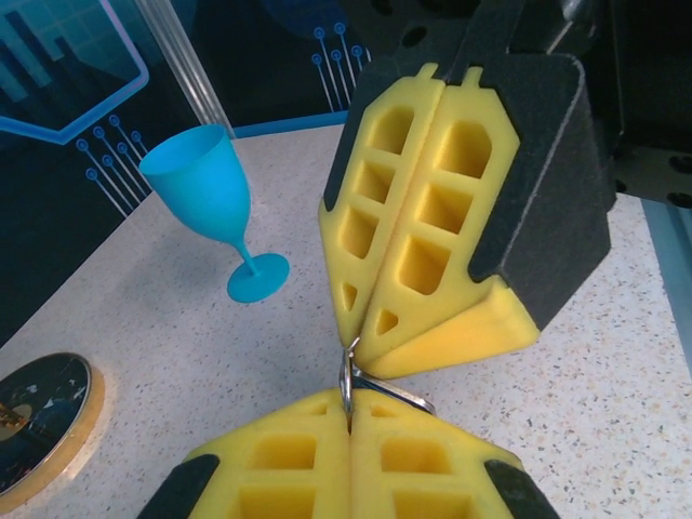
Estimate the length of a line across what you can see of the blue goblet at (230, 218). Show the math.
Actual size ≈ 18.2 cm
Edges: (172, 137), (280, 286)
Apparent size = √((280 − 172)² + (286 − 137)²) = 184 px
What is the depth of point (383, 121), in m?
0.093
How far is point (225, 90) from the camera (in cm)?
81.2
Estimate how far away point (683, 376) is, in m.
0.272
